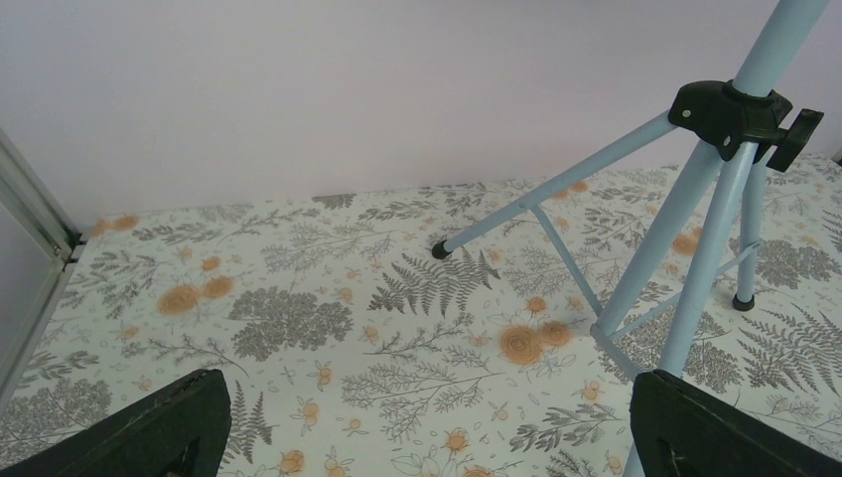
> the tripod less than 10 cm from the end effector fingertips
No
